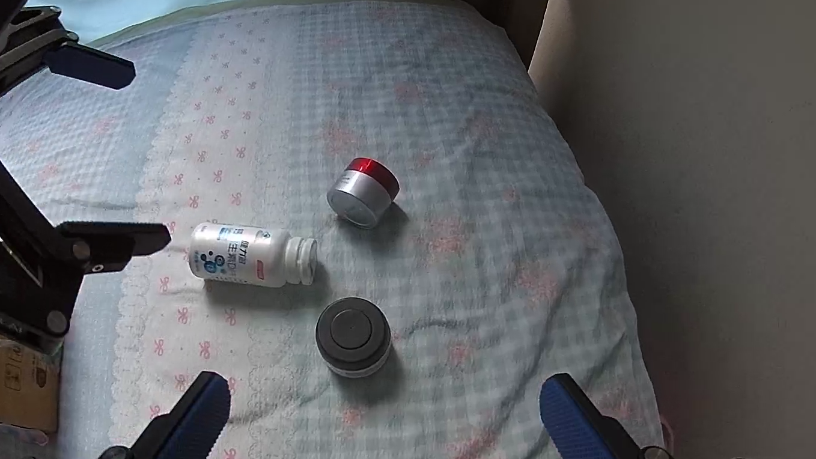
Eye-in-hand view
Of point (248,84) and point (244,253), point (244,253) is higher.
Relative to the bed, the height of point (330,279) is 0mm.
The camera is 292mm above the bed.
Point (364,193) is 41mm above the bed.
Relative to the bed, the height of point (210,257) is 38mm.
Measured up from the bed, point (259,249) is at 41mm.
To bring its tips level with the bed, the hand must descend 159mm.
